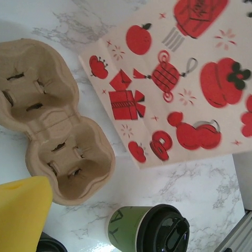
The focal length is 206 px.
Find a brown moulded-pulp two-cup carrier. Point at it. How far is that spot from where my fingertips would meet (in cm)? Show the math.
Where the fingertips would meet: pixel (154, 189), depth ≈ 9.5 cm
Brown moulded-pulp two-cup carrier: pixel (49, 121), depth ≈ 25.0 cm
Ahead = object depth − fingertip depth = 25.0 − 9.5 = 15.5 cm
Right of the fingertips ≈ -12.8 cm
Down from the fingertips ≈ -3.5 cm
Distance = √(ahead² + right² + down²) = √(15.5² + (-12.8)² + (-3.5)²) = 20.4 cm
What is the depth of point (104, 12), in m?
0.41
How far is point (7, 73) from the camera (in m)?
0.26
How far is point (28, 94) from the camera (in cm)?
27.7
